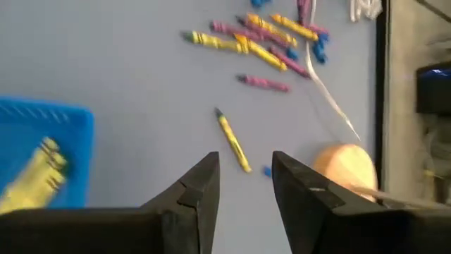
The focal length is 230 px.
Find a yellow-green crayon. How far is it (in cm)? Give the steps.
Location: (199, 38)
Edge pixels: (181, 34), (248, 49)
Apparent size = √((248 − 181)² + (49 − 34)²) = 69 px
Actual size ≈ 8.8 cm
Depth = focal length × actual size ÷ apparent size = 230 × 8.8 ÷ 69 = 29.3 cm
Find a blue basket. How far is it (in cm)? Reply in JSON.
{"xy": [33, 120], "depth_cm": 18.9}
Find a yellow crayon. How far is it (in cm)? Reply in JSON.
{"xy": [306, 32], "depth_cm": 35.0}
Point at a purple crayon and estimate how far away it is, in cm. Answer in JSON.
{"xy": [290, 63], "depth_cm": 33.9}
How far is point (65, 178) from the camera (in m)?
0.21
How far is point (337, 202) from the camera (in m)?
0.06
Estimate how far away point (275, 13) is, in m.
0.34
